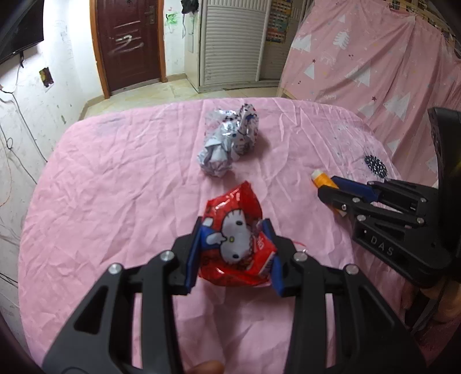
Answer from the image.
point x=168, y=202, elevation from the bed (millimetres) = 0
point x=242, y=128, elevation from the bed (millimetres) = 25
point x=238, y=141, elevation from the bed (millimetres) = 17
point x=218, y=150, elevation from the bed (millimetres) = 31
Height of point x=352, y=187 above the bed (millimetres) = 20
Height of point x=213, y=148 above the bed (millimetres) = 31
